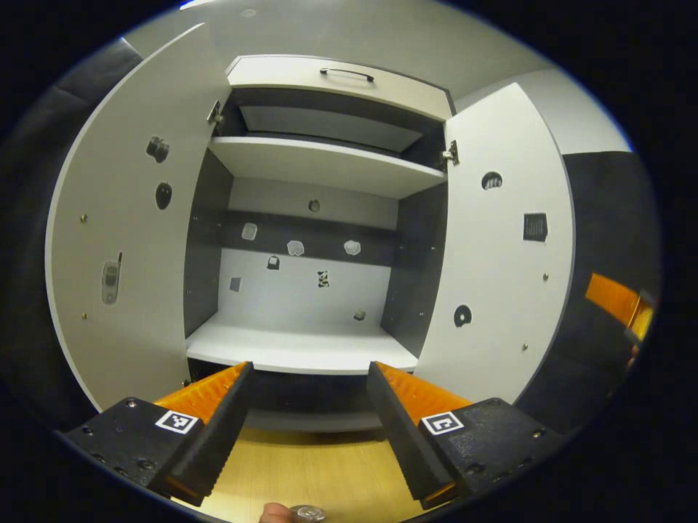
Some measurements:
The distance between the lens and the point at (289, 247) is 60 centimetres.
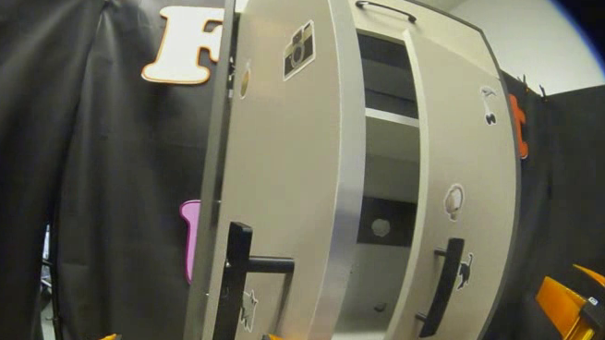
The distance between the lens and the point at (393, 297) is 66 centimetres.
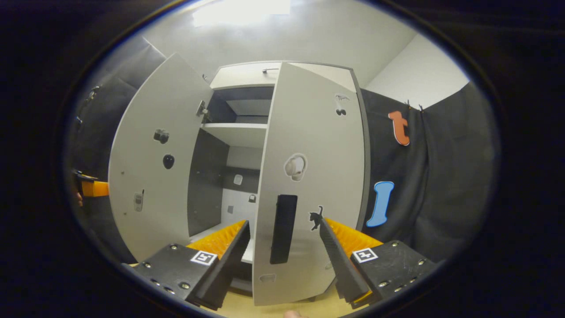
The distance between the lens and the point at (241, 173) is 63 centimetres.
